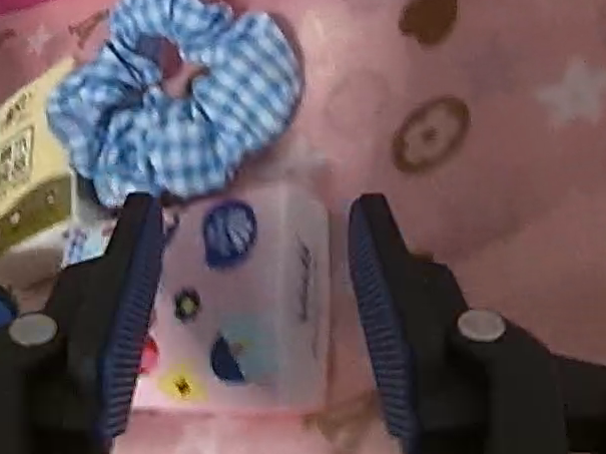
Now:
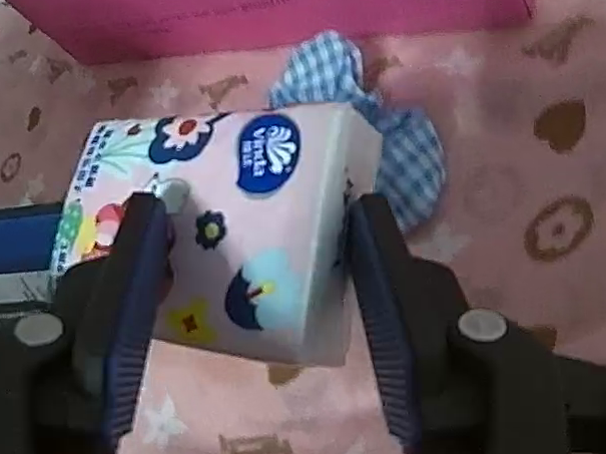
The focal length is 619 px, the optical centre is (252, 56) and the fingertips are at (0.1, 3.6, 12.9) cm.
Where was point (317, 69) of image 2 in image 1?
out of view
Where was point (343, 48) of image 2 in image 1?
out of view
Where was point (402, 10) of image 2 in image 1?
out of view
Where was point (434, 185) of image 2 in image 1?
[284, 98]
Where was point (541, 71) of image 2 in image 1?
out of view
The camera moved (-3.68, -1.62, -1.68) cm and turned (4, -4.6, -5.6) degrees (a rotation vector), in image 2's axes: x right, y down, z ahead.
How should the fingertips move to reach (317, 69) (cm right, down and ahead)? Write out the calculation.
Match in image 1: out of view, so can't triangulate
Estimated depth ≈ 21.6 cm
Right of the camera = (x - centre x) · depth / focal length = (317 - 252) · 21.6 / 619 = 2.3 cm
Down from the camera = (y - centre y) · depth / focal length = (69 - 56) · 21.6 / 619 = 0.5 cm
Offset = (right, down, depth) - fingertips = (2.3, 0.5, 21.6) - (0.1, 3.6, 12.9) = (2.2, -3.1, 8.7) cm
Between the fingers? no
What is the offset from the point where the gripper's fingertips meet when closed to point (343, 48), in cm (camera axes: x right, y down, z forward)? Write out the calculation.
Match in image 1: out of view, so can't triangulate
Estimated depth ≈ 21.4 cm
Right of the camera = (x - centre x) · depth / focal length = (343 - 252) · 21.4 / 619 = 3.1 cm
Down from the camera = (y - centre y) · depth / focal length = (48 - 56) · 21.4 / 619 = -0.3 cm
Offset = (right, down, depth) - fingertips = (3.1, -0.3, 21.4) - (0.1, 3.6, 12.9) = (3.0, -3.9, 8.5) cm
Between the fingers? no
